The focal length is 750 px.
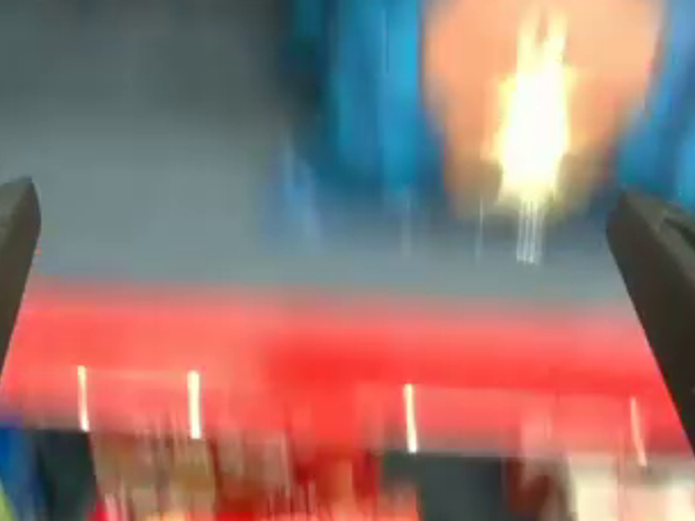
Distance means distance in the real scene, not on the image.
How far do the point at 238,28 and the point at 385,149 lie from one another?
0.198m

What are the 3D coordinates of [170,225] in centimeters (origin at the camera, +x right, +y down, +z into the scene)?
(-7.7, -1.5, 31.8)

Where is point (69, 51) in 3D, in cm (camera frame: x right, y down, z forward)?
(-16.3, -12.3, 42.2)

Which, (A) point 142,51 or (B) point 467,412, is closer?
(B) point 467,412

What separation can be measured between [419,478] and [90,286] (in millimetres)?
457

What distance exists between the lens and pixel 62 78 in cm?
40.1

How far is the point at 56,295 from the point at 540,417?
7.91 inches

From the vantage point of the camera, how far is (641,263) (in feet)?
0.381

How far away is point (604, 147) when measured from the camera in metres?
0.299

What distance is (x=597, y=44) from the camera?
28.3cm

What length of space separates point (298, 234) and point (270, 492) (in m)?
0.344

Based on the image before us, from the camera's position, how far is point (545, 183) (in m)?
0.310

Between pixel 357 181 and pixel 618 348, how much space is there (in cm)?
12.3

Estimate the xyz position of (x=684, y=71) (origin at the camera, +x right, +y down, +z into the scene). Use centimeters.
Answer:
(12.7, -7.2, 29.3)

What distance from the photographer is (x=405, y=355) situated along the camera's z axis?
0.303m

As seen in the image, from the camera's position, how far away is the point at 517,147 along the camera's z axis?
296 mm

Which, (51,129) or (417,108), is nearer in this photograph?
(417,108)

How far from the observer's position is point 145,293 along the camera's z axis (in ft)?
0.944

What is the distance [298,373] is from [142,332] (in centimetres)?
6.4

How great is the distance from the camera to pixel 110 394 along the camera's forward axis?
298mm
